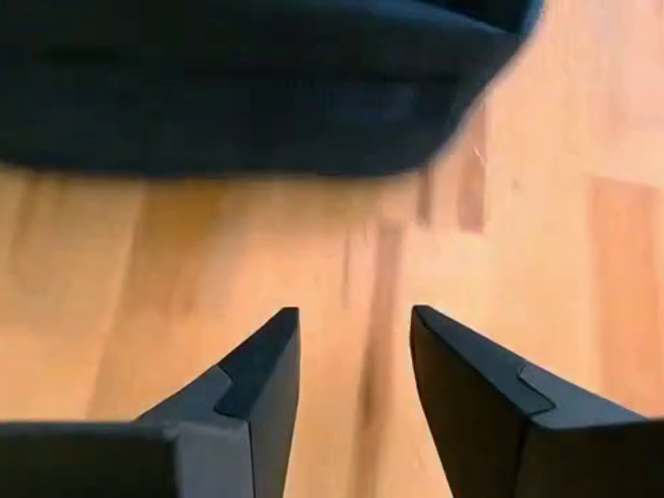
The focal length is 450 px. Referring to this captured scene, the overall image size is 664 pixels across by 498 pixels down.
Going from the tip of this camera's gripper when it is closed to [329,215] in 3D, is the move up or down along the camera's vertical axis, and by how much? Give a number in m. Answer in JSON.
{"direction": "up", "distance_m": 0.032}

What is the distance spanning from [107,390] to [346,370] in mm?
82

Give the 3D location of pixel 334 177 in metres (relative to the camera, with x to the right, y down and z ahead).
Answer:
(0.001, -0.028, 0.179)

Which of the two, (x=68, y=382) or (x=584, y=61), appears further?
(x=584, y=61)

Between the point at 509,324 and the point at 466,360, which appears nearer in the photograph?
the point at 466,360

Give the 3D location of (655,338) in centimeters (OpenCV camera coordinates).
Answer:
(12.5, 3.5, 17.6)

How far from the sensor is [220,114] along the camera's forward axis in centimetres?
17.2

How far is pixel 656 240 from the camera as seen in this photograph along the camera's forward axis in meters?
0.189

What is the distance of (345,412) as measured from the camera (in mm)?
155

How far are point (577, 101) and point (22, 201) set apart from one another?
0.771 feet

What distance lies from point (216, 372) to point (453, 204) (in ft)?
0.447

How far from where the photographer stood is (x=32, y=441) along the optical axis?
3.3 cm

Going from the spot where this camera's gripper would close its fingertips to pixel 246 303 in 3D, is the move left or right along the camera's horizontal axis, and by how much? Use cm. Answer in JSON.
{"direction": "left", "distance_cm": 3.8}

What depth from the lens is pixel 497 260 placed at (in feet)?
0.582

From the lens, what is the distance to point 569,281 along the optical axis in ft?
0.586

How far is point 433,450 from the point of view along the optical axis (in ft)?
0.507

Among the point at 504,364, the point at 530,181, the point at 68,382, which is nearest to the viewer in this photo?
the point at 504,364

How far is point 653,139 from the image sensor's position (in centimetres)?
20.3

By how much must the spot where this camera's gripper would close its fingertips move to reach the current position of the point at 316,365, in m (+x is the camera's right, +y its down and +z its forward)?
(-0.012, 0.022, 0.049)

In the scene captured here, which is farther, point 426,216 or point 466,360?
point 426,216

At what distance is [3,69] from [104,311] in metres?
0.100

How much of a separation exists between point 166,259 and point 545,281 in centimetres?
14.5

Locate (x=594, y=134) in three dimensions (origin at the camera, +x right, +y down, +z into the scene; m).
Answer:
(0.115, -0.050, 0.200)

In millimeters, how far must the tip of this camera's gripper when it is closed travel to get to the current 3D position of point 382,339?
57

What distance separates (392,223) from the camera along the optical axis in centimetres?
17.7

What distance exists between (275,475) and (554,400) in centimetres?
4.5

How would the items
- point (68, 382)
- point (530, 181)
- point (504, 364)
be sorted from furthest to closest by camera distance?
point (530, 181) → point (68, 382) → point (504, 364)
